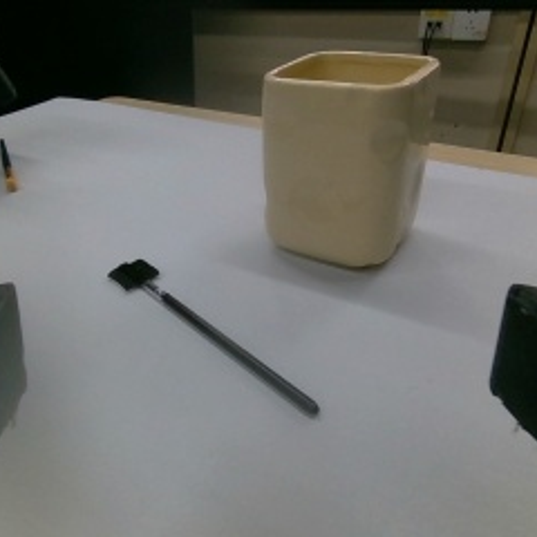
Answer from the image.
- will need to grip the cream square cup, how wide is it
A rough figure will do. Tell me briefly.
- 95 millimetres, roughly.
- Between the small black brush at (135, 274) and the cream square cup, which is at greater depth? Tell me briefly.
- Farther: the small black brush
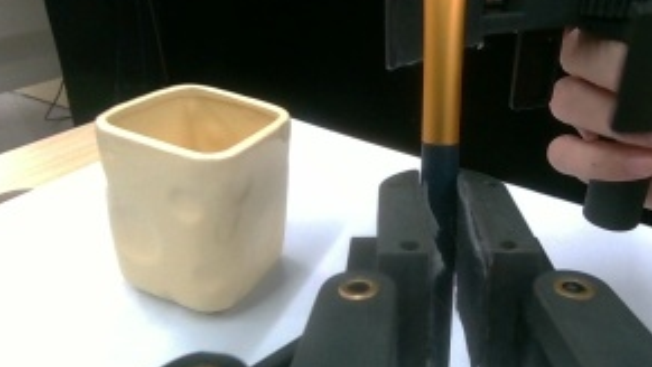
- Between the cream square cup and the brush at (442, 83), which is at greater depth? Tell me briefly.
- Farther: the cream square cup
